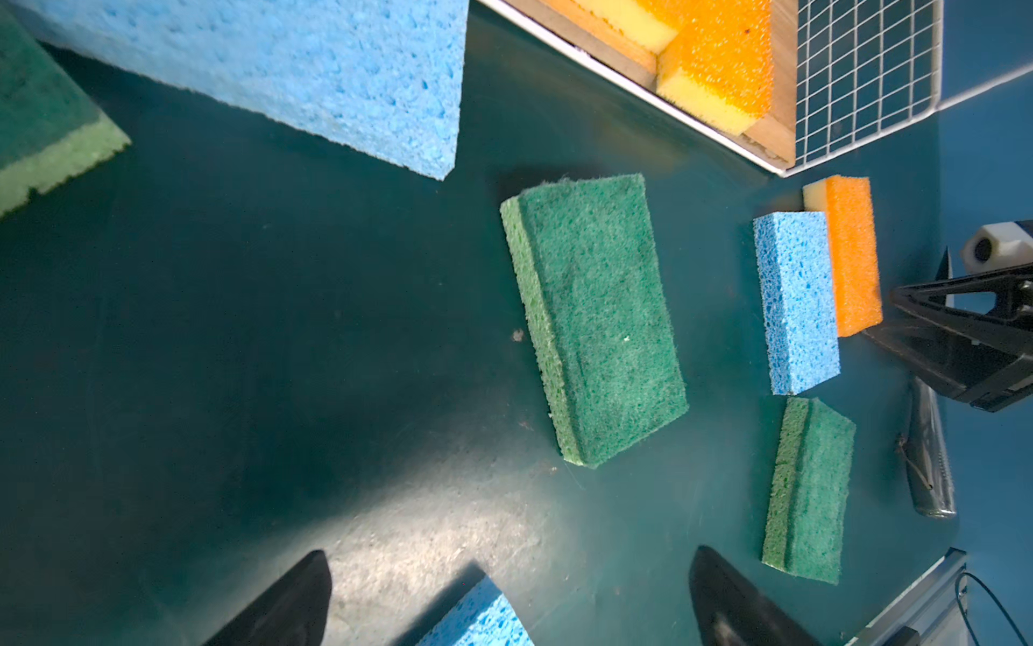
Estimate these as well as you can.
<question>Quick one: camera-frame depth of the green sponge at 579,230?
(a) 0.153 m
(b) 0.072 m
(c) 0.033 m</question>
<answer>(a)</answer>
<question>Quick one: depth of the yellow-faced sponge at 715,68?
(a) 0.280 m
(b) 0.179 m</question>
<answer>(b)</answer>
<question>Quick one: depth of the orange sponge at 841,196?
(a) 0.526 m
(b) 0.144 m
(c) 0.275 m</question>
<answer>(c)</answer>
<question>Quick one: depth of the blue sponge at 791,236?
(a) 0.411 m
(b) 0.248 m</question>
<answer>(b)</answer>
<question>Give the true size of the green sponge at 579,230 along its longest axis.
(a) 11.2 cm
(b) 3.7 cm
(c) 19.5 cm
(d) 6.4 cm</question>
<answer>(a)</answer>
